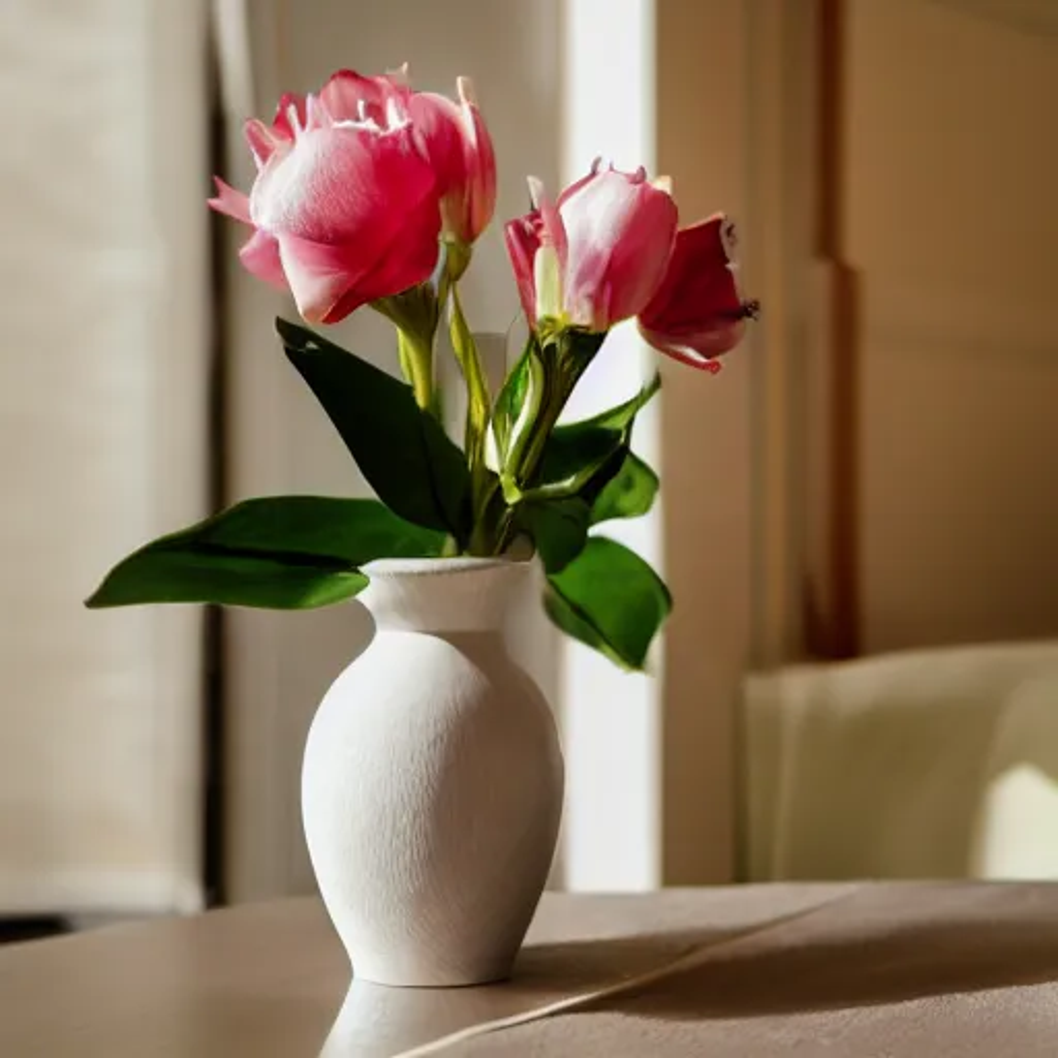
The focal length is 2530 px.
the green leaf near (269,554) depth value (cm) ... 87.9
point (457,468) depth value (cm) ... 85.7
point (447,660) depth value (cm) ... 84.6
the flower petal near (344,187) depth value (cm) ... 80.8
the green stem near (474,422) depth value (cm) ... 88.2
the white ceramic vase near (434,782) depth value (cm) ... 82.5
